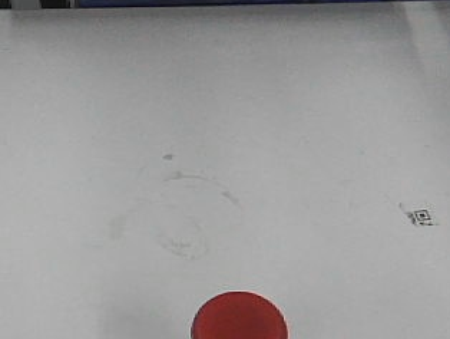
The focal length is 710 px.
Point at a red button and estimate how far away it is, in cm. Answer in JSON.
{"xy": [238, 329], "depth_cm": 28.2}
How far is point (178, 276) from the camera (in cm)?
39.2
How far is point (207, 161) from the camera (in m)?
0.448
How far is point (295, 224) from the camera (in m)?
0.418
